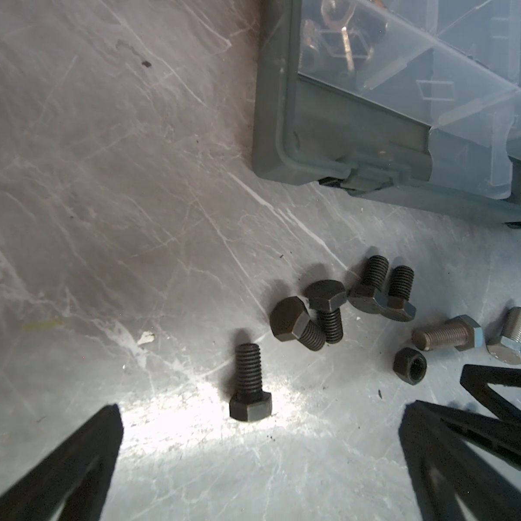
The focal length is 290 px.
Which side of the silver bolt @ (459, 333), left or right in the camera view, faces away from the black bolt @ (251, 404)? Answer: right
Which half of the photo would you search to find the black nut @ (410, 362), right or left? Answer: right
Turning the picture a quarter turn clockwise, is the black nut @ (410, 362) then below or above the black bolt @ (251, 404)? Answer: below
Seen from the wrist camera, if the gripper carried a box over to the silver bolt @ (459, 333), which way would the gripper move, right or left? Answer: right
